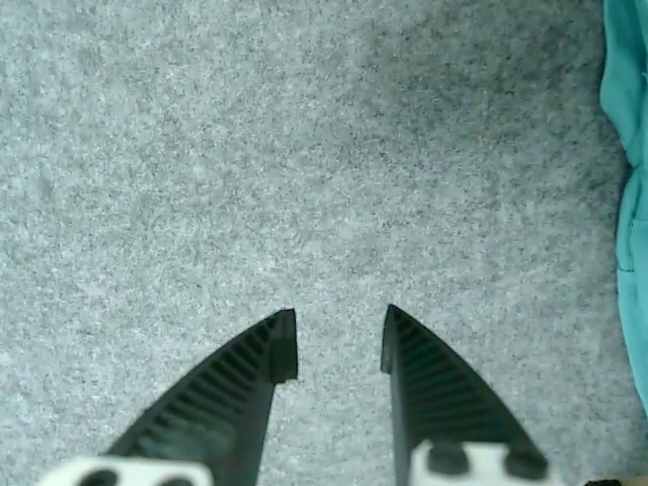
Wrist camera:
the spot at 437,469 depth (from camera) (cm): 7.4
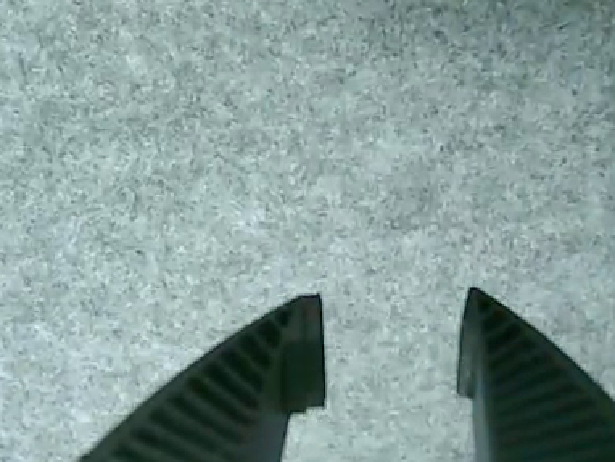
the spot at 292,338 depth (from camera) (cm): 12.0
